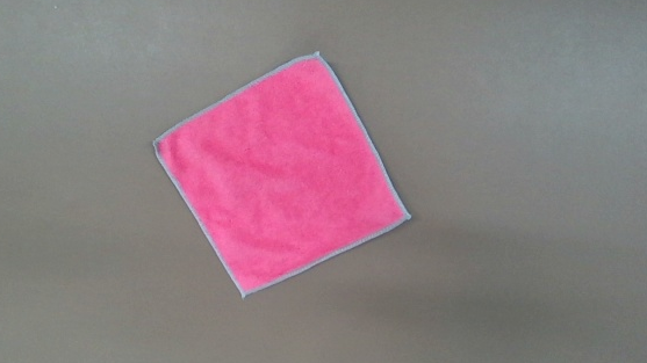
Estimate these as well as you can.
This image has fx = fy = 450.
- the depth at the towel @ (275, 167)?
- ~560 mm
- To pick up the towel @ (275, 167), how wide is it across?
- ~238 mm
